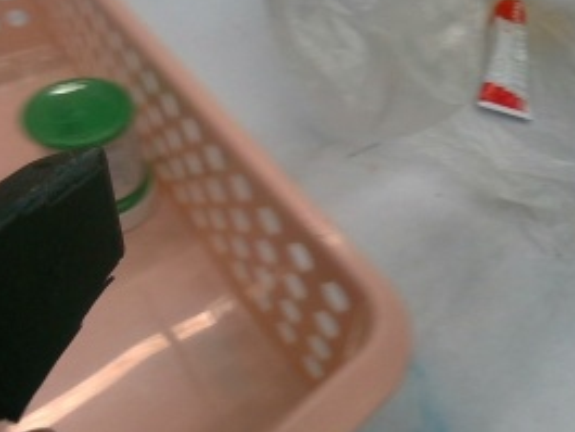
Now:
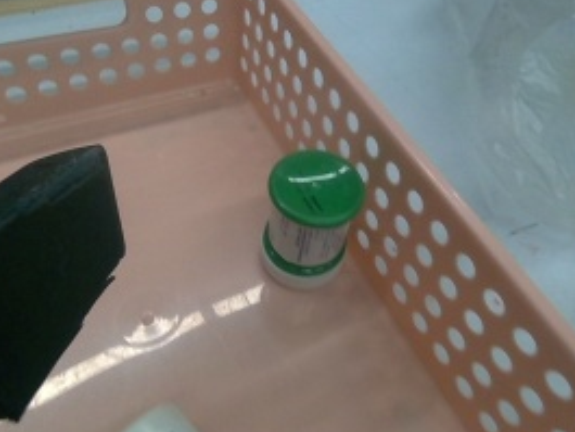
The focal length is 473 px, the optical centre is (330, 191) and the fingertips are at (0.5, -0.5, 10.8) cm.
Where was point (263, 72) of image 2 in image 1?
[66, 30]
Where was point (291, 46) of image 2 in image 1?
out of view
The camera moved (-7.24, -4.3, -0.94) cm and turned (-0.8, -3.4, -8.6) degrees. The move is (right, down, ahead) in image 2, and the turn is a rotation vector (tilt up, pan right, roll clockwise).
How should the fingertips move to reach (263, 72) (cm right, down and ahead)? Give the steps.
In image 1: (66, 30)
Lens distortion: small
Corrected for the turn = (66, 30) rotated by (0.8, 3.4, 8.6) degrees = (127, -7)
Parallax in x = 127 - 263 = -136 px
Pixels from centre = 127 - 330 = -203 px
Depth = (focal length * move right - pixels from centre * move ahead) / parallax = (473 * (-7.24) - (-203) * (-0.94)) / (-136) = (-3424.52 - 190.82) / (-136) = -3615.34 / (-136) = 26.6 cm
Right of the camera = (x - centre x) * depth / focal length = (263 - 330) * 26.6 / 473 = -3.8 cm
Down from the camera = (y - centre y) * depth / focal length = (72 - 191) * 26.6 / 473 = -6.7 cm
Offset = (right, down, depth) - fingertips = (-3.8, -6.7, 26.6) - (0.5, -0.5, 10.8) = (-4.3, -6.2, 15.8) cm
Between the fingers? no
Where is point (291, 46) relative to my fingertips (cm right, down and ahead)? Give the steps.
In image 1: out of view, so can't triangulate
Estimated depth ≈ 22.4 cm
Right of the camera = (x - centre x) * depth / focal length = (291 - 330) * 22.4 / 473 = -1.8 cm
Down from the camera = (y - centre y) * depth / focal length = (46 - 191) * 22.4 / 473 = -6.9 cm
Offset = (right, down, depth) - fingertips = (-1.8, -6.9, 22.4) - (0.5, -0.5, 10.8) = (-2.3, -6.4, 11.6) cm
Between the fingers? no
